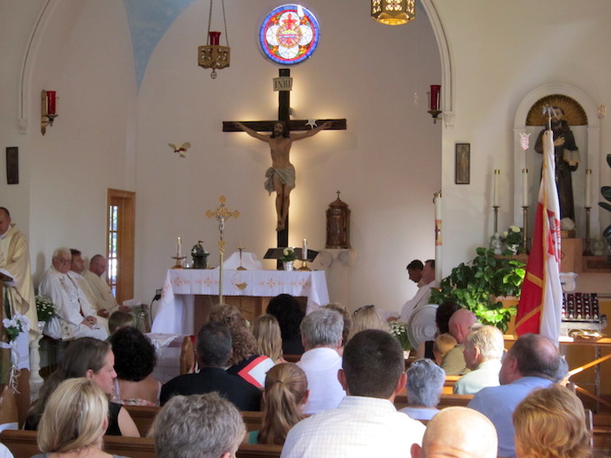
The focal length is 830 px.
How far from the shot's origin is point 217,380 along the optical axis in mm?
3990

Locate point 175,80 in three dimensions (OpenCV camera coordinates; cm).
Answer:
(-197, -226, 1264)

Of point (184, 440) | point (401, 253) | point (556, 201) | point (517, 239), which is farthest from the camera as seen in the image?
point (401, 253)

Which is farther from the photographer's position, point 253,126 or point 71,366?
point 253,126

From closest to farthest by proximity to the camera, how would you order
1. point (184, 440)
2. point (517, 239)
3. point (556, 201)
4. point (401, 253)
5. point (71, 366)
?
1. point (184, 440)
2. point (71, 366)
3. point (556, 201)
4. point (517, 239)
5. point (401, 253)

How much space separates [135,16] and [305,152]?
3.13 meters

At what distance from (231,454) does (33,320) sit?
22.3 feet

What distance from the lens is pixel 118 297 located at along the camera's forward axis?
40.6 feet

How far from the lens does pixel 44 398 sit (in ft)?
11.3

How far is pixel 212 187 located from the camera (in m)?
12.6

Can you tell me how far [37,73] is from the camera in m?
9.58

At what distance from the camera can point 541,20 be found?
8.38 meters

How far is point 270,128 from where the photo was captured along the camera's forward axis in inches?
475

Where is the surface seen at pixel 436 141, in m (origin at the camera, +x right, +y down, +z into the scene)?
(1.83, -1.22, 11.67)

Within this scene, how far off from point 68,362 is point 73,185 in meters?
7.25

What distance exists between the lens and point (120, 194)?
12201mm

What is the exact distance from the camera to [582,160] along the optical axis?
8271 mm

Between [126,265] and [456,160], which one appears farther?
[126,265]

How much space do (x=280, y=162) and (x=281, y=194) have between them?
46 centimetres

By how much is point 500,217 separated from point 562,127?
1.06 meters

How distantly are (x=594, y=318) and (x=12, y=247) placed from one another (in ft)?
18.9

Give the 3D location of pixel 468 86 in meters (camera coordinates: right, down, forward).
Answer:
(1.65, -1.45, 8.49)

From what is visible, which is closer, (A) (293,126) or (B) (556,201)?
(B) (556,201)
